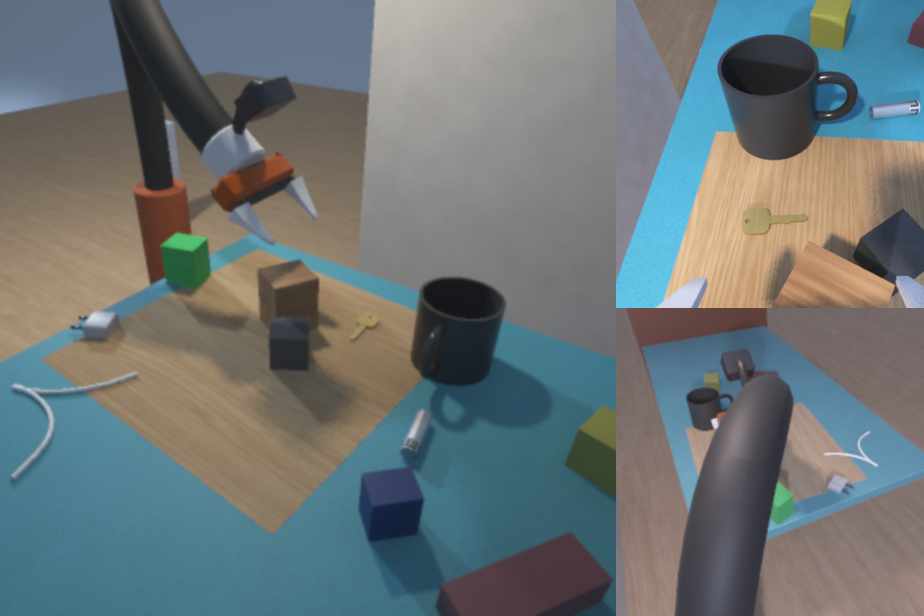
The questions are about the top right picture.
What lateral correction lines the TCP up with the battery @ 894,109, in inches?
right 3.8 in
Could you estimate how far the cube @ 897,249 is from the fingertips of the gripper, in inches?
4.0 in
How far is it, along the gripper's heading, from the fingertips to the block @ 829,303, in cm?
2.7 cm
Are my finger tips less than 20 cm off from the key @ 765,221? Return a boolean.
true
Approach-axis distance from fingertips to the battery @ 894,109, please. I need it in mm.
210 mm
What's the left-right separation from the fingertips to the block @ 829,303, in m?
right 0.014 m
